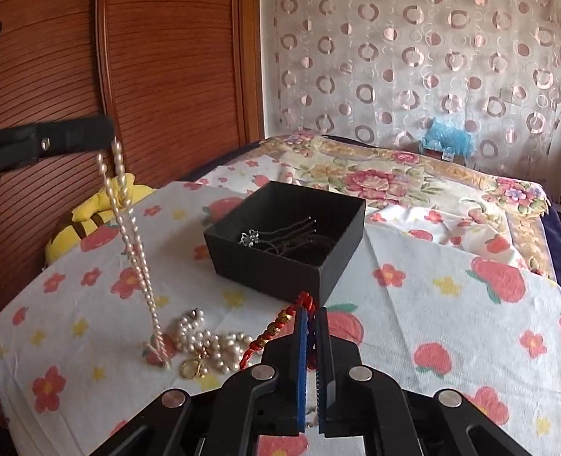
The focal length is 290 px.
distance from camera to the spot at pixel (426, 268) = 288 mm
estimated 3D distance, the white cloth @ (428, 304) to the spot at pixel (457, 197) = 937 mm
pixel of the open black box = (284, 244)
